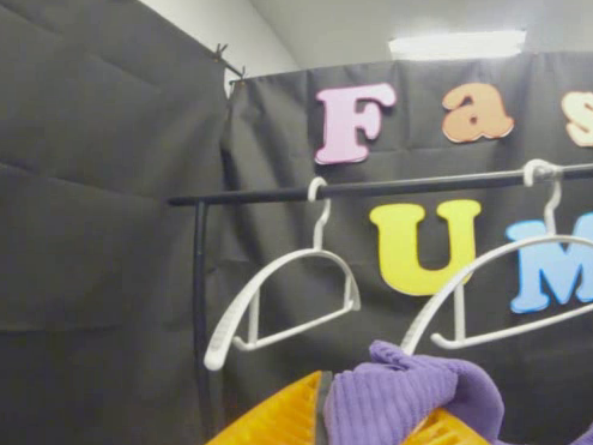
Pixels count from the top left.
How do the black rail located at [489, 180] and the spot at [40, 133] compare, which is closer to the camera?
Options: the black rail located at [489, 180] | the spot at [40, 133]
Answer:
the black rail located at [489, 180]
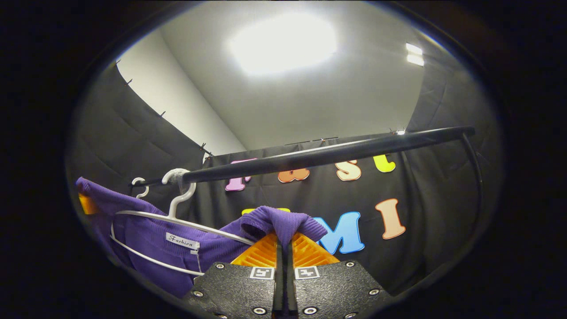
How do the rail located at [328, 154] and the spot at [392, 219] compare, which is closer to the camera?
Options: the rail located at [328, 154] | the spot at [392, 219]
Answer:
the rail located at [328, 154]
